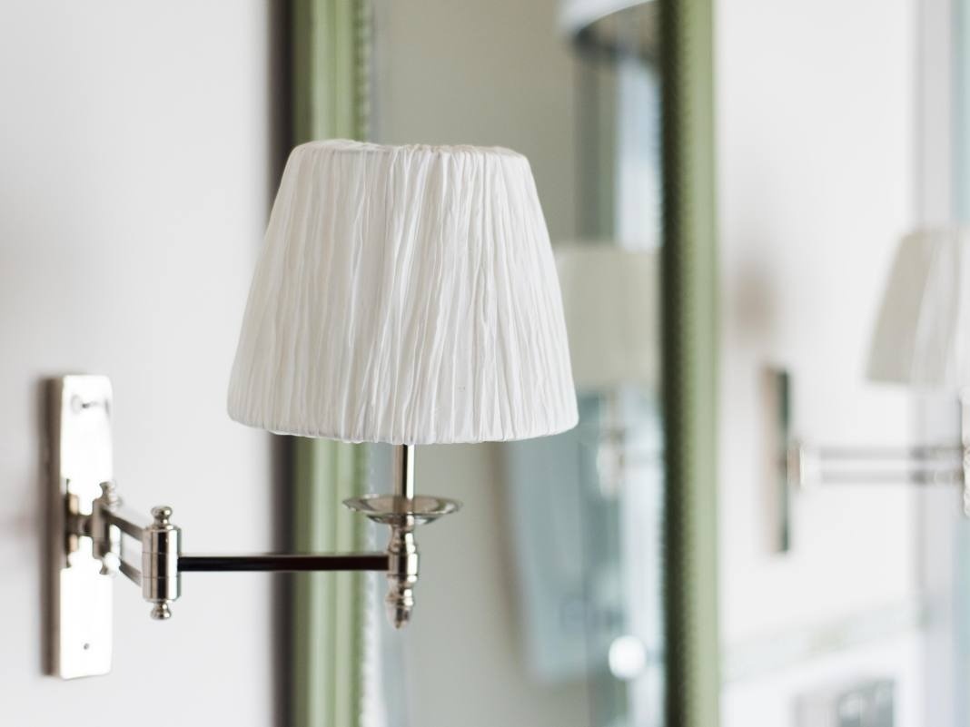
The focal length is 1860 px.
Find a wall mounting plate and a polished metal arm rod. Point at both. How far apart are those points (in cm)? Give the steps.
Wall mounting plate: pixel (64, 513), depth ≈ 113.6 cm
Polished metal arm rod: pixel (282, 562), depth ≈ 109.7 cm
Gap across the image ≈ 14.1 cm
Depth gap = 113.6 − 109.7 = 3.9 cm
Total distance = √(gap across the image² + depth gap²) = √(14.1² + 3.9²) = 14.6 cm
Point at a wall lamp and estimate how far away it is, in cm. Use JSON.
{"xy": [340, 362], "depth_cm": 97.0}
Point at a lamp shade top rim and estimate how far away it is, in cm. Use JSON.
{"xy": [409, 148], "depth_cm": 99.0}
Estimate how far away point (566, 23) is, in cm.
139.9
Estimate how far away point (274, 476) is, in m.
1.254
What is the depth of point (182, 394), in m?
1.198
